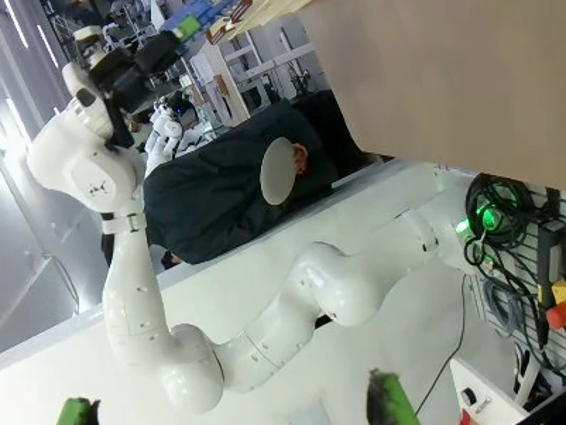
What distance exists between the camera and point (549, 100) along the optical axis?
1.653ft

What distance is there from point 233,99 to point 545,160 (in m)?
2.666

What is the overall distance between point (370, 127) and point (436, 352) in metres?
1.037

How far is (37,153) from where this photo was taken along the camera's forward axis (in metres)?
0.712

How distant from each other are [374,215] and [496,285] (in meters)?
0.791

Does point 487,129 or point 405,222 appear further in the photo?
point 405,222

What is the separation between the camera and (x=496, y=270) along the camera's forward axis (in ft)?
3.204

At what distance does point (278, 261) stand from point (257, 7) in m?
1.123

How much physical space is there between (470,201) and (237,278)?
944 mm

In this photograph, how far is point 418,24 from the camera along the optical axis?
674 mm

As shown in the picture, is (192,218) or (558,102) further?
(192,218)

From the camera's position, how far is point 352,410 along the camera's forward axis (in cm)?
170.2

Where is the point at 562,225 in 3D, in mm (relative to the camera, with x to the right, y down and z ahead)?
(465, 12, 756)

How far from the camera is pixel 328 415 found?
169.1cm

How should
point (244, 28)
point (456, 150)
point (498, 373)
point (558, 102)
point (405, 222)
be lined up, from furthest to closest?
point (498, 373) > point (405, 222) > point (244, 28) > point (456, 150) > point (558, 102)

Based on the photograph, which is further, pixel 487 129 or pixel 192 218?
pixel 192 218

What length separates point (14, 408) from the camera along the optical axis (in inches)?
63.36

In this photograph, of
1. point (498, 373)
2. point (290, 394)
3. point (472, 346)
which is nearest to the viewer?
point (498, 373)

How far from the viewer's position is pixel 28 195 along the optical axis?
156.48 inches

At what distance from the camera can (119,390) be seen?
157.9cm

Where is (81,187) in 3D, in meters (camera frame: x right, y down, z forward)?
(-0.310, -0.043, 0.738)

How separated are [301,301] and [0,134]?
4.092m

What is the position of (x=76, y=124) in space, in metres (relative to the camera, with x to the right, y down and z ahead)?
(-0.304, -0.135, 0.704)
